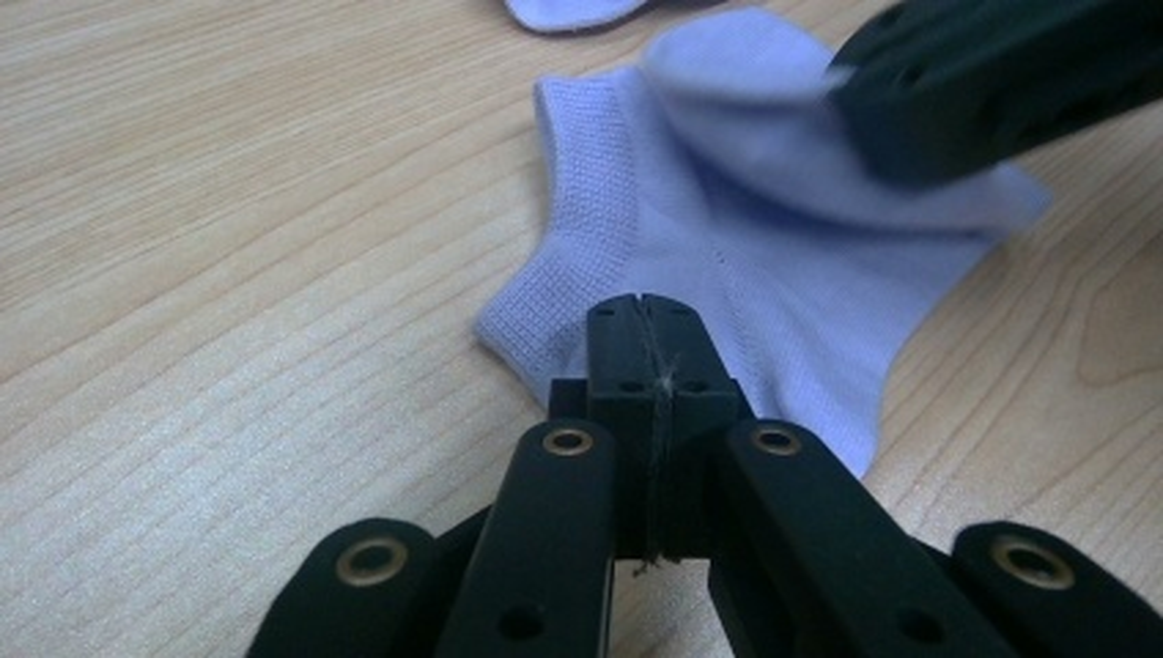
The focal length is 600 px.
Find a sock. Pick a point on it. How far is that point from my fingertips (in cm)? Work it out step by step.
Where the fingertips would meet: pixel (632, 368), depth ≈ 11.4 cm
Sock: pixel (725, 212), depth ≈ 12.1 cm
Forward = object depth − fingertip depth = 12.1 − 11.4 = 0.7 cm
Right of the fingertips ≈ 2.0 cm
Down from the fingertips ≈ -3.1 cm
Distance = √(forward² + right² + down²) = √(0.7² + 2.0² + (-3.1)²) = 3.8 cm
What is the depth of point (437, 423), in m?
0.107
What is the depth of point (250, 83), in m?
0.140
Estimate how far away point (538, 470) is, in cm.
6.5
